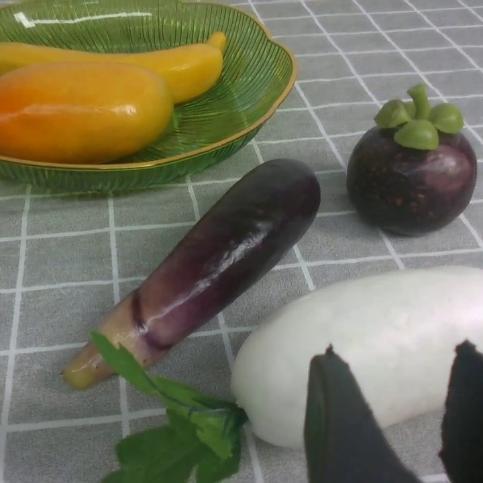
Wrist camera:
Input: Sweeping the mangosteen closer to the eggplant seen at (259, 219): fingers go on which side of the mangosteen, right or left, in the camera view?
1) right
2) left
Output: 1
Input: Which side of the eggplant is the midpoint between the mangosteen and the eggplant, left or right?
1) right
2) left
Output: 1
